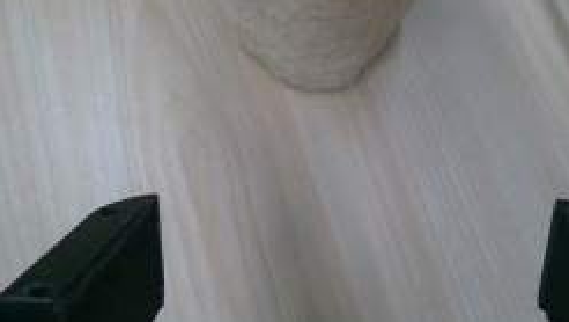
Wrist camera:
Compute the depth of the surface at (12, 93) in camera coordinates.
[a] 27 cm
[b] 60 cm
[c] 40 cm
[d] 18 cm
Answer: [d]
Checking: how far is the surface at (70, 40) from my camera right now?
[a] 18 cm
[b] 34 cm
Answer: [a]
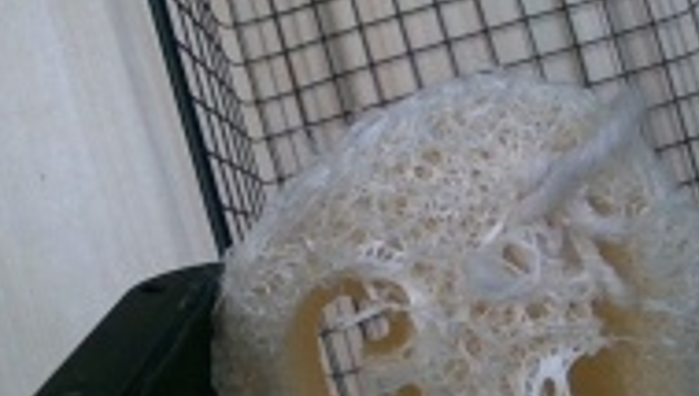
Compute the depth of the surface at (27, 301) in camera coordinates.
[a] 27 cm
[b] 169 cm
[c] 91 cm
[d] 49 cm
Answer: [a]
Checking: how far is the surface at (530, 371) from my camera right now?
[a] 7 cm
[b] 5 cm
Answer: [a]
